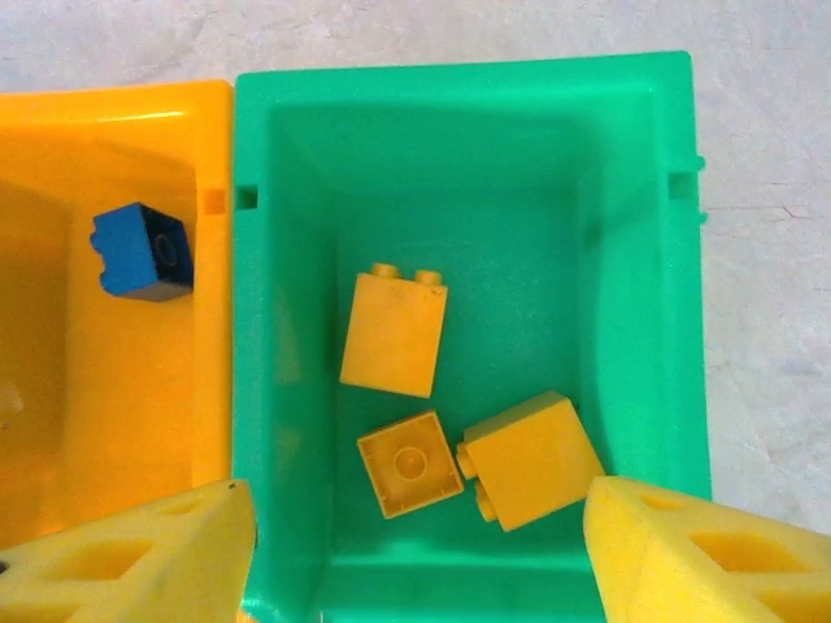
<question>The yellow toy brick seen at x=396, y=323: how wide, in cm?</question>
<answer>3.1 centimeters</answer>
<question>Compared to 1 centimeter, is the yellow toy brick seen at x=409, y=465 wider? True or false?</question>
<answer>true</answer>
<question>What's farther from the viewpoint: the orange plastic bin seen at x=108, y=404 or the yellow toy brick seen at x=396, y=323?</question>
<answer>the orange plastic bin</answer>
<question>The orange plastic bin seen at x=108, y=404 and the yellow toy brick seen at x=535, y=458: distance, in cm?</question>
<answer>17.7 centimeters</answer>
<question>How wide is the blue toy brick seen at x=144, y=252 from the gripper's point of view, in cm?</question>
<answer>3.1 centimeters</answer>
